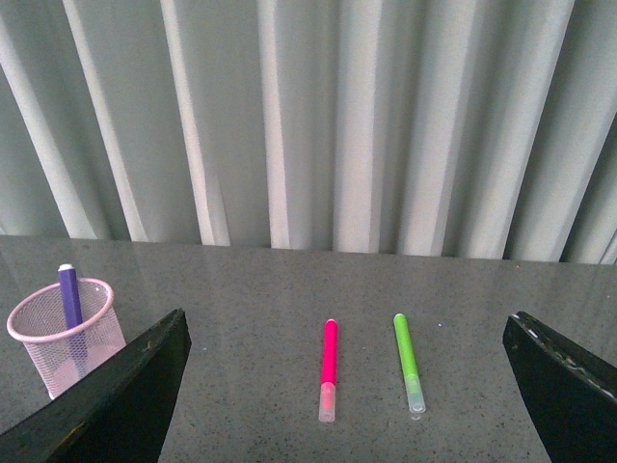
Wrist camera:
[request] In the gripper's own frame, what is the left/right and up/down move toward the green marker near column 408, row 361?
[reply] right: 10.1 cm / down: 26.1 cm
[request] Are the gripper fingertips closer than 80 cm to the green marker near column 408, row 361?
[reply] yes
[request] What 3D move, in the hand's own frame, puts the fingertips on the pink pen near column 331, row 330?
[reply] right: 1.8 cm / down: 26.2 cm / forward: 27.1 cm
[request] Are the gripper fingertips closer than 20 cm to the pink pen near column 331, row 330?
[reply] no
